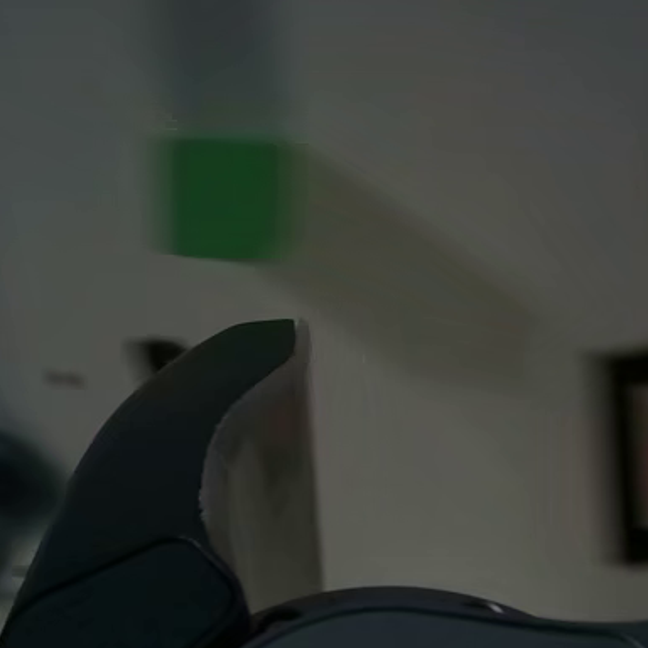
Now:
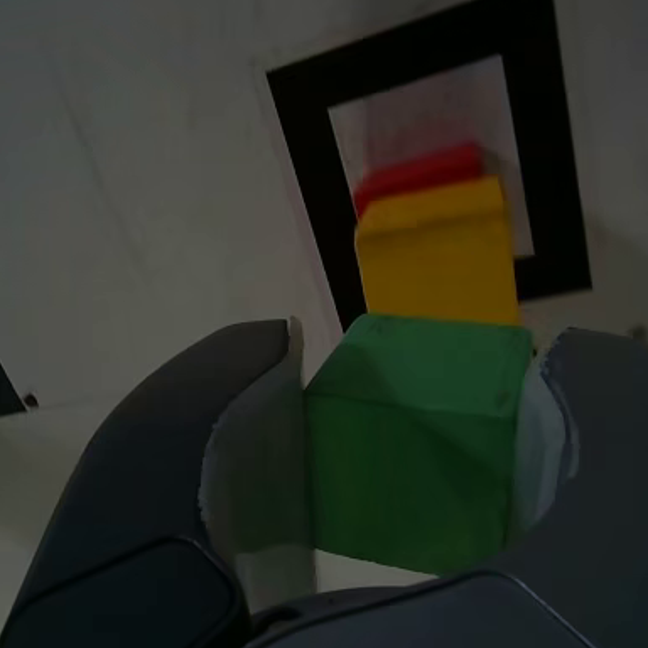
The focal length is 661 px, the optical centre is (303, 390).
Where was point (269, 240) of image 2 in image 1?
[545, 486]
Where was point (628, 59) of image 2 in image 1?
out of view
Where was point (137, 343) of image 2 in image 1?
[390, 556]
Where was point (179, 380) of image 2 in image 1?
on the gripper
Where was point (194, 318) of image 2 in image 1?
[454, 541]
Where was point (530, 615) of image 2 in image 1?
on the gripper
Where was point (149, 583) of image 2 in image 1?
on the gripper
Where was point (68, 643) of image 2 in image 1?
on the gripper
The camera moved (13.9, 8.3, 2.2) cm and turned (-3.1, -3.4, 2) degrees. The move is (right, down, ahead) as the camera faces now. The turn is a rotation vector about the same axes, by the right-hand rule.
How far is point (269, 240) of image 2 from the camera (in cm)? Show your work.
In image 1: (545, 486)
Lens distortion: small
With the camera's turn undone = (545, 486) rotated by (3.1, 3.4, -2) degrees = (592, 442)
Parallax in x = 592 - 269 = 323 px
Pixels from centre = 592 - 303 = 289 px
Depth = (focal length * move right - pixels from centre * move ahead) / parallax = (661 * 13.9 - 289 * 2.2) / 323 = (9187.9 - 635.8) / 323 = 8552.1 / 323 = 26.5 cm
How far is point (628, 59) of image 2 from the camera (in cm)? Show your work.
In image 1: out of view, so can't triangulate
Depth by eye ~ 21.0 cm
